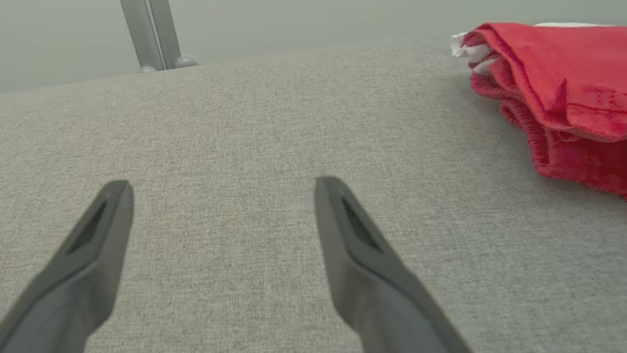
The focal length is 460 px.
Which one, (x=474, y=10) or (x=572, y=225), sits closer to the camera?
(x=572, y=225)

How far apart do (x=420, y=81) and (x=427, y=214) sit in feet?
0.448

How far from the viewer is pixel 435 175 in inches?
10.32

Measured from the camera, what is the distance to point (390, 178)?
26.0cm

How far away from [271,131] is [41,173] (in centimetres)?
15.7

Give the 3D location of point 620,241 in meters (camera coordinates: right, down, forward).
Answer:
(0.129, 0.027, 0.228)

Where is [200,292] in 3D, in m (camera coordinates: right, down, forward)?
(-0.051, 0.053, 0.205)

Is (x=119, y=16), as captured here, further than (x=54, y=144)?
Yes

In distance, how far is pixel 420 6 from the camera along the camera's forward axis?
2.384ft

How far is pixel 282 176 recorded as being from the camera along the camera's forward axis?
0.263 meters

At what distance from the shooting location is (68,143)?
301 mm

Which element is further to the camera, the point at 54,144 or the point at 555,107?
the point at 54,144

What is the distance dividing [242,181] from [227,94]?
113mm

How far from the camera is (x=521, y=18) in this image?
756 millimetres

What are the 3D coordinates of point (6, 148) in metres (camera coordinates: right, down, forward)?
(-0.227, -0.020, 0.303)

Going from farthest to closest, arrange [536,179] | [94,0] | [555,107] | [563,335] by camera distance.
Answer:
[94,0]
[536,179]
[555,107]
[563,335]

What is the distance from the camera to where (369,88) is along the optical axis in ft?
1.125

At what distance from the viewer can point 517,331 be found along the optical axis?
195 millimetres

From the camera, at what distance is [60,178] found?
268 millimetres

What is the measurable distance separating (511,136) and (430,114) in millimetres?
46

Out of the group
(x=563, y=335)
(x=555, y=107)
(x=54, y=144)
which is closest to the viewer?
(x=563, y=335)

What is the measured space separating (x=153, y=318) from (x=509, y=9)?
2.384 feet

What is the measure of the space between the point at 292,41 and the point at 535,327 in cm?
61.6
